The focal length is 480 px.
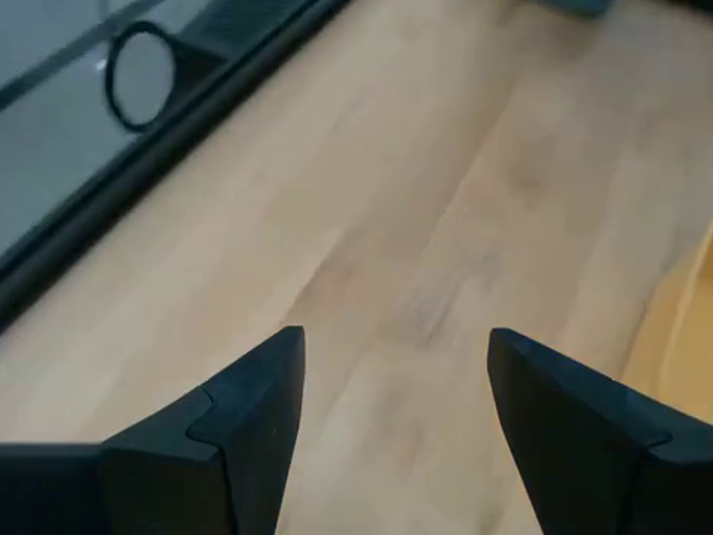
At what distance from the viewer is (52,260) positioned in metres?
0.242

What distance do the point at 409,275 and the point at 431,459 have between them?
101mm

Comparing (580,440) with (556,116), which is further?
(556,116)

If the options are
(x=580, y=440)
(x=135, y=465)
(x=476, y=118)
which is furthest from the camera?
(x=476, y=118)

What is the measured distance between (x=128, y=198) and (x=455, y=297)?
19.7 cm

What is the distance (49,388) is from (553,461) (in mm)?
230

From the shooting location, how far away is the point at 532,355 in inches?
3.45

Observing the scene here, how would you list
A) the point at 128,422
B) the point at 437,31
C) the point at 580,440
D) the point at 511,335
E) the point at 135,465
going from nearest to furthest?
the point at 135,465
the point at 580,440
the point at 511,335
the point at 128,422
the point at 437,31

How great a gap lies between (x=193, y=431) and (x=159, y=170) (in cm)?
25.9

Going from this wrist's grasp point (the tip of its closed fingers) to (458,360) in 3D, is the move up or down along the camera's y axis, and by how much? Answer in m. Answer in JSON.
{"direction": "down", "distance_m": 0.030}

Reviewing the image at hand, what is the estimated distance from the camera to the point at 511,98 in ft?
1.222

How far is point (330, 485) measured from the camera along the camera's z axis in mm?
219

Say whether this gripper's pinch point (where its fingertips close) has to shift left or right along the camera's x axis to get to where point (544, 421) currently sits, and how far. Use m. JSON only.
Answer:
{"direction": "right", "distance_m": 0.022}

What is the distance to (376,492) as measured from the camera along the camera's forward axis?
0.722ft

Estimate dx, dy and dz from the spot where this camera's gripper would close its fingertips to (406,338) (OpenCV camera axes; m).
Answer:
(0.017, 0.018, 0.151)

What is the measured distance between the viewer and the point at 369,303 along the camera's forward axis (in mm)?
268

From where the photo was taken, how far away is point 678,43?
43.9 cm

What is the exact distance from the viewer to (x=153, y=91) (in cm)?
113.9

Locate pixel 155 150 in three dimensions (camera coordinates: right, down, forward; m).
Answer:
(-0.118, -0.068, 0.282)

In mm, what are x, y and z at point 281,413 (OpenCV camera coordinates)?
(-13, 25, 82)

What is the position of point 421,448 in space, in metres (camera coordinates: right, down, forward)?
(0.031, 0.088, 0.233)

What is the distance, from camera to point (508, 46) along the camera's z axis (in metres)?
0.405

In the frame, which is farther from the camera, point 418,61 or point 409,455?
point 418,61

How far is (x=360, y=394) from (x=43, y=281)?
173 millimetres

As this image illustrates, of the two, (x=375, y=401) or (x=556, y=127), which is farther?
(x=556, y=127)

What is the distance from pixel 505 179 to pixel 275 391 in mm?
287

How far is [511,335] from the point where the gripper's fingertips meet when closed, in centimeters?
2.6
